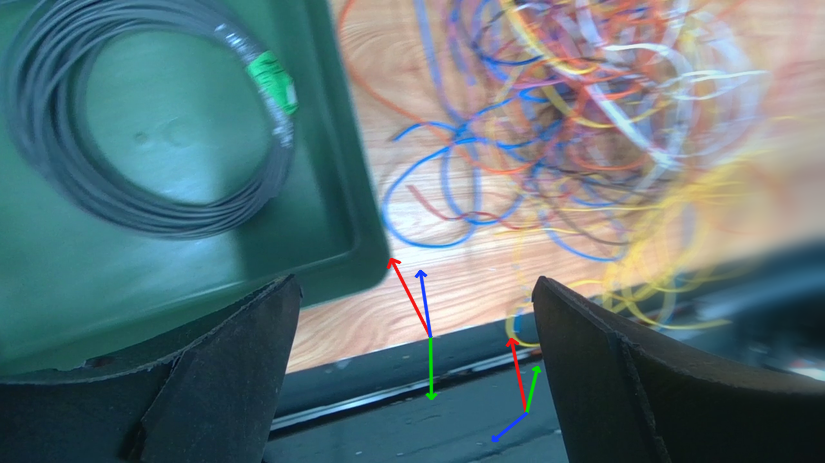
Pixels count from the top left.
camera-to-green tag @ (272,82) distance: 8 inches
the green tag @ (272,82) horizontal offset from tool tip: 3 inches to the left
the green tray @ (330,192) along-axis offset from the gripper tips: 4 inches
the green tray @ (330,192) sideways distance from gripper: 2 inches to the left
